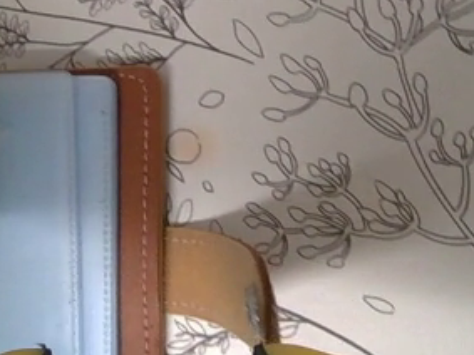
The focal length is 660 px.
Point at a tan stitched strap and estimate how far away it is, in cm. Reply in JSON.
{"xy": [215, 277], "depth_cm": 16.0}
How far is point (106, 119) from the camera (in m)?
0.167
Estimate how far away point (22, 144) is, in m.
0.171
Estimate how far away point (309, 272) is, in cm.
15.4
